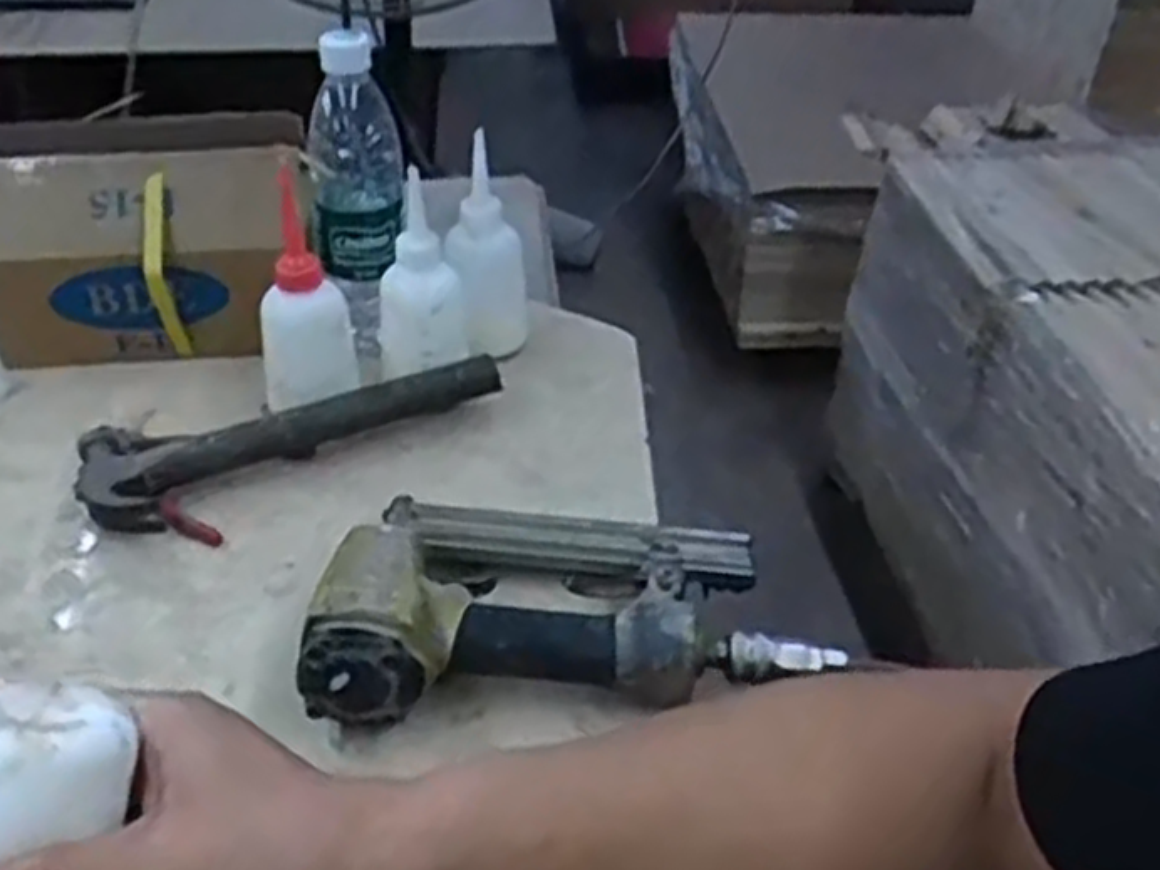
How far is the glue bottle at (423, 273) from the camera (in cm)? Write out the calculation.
Opposite edges: (411, 166), (431, 369)
Actual size ≈ 13.6 cm
Size in pixels = √((431 - 411)² + (369 - 166)²) = 204 px
Focal length ≈ 1160 px
Distance from the camera = focal length × actual size / size in pixels = 1160 × 13.6 / 204 = 77.3 cm
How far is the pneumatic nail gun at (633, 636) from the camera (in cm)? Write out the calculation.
Opposite edges: (299, 691), (848, 653)
Actual size ≈ 29.7 cm
Size in pixels = √((848 - 299)² + (691 - 653)²) = 550 px
Distance from the camera = focal length × actual size / size in pixels = 1160 × 29.7 / 550 = 62.6 cm
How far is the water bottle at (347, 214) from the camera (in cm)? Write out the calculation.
Opposite edges: (360, 28), (360, 357)
Actual size ≈ 22.9 cm
Size in pixels = 357 - 28 = 329 px
Distance from the camera = focal length × actual size / size in pixels = 1160 × 22.9 / 329 = 80.7 cm
